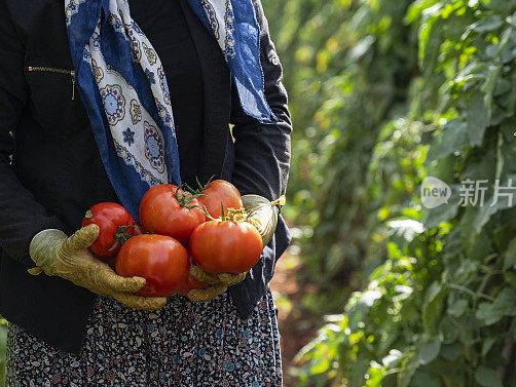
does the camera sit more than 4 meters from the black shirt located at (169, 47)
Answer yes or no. no
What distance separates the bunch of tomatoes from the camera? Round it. 1.8 meters
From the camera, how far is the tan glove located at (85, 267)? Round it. 1.7 meters
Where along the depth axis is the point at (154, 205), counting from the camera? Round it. 1.7 meters
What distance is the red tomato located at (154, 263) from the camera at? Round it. 1.7 meters
